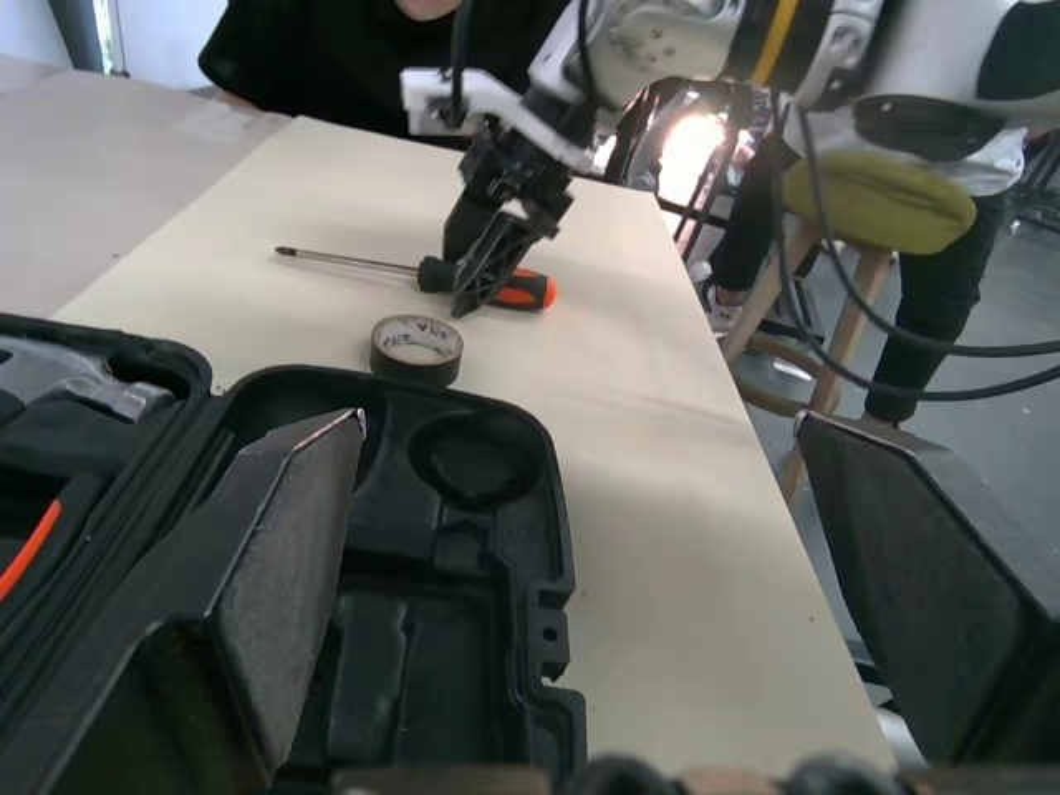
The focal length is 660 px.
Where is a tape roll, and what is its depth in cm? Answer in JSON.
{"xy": [416, 343], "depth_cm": 35.6}
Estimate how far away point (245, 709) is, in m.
0.063
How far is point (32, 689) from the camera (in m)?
0.167
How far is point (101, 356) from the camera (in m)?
0.274
